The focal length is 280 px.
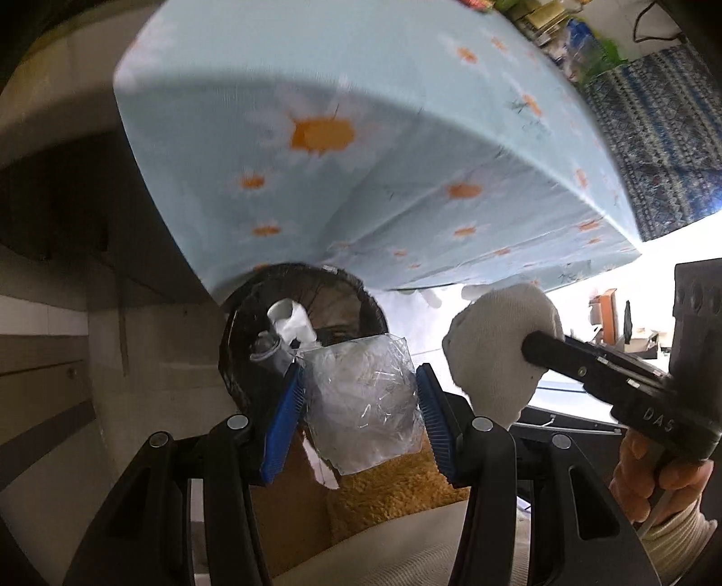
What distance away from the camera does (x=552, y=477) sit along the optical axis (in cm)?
4.9

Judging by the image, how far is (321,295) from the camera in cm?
47.1

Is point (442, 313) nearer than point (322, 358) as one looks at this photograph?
No

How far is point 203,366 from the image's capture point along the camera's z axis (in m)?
0.761

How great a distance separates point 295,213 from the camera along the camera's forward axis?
189 millimetres

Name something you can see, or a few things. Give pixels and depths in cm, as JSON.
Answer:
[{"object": "round black wicker waste basket", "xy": [235, 359], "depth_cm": 35.1}]

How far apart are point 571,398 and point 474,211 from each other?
1377 millimetres

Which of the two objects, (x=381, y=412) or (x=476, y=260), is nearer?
(x=381, y=412)

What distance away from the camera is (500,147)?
11.1 cm

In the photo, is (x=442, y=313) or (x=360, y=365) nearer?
(x=360, y=365)

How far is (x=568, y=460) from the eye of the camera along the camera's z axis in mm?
50

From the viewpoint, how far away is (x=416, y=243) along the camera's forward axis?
0.957ft

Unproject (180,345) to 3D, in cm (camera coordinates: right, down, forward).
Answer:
(-57.0, 13.9, 73.2)

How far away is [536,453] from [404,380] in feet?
0.191

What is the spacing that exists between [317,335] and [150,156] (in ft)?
1.530

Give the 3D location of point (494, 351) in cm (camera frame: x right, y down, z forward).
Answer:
(7.8, 3.0, 14.9)

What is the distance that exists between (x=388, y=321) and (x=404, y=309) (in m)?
0.088

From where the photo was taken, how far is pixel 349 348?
0.111m
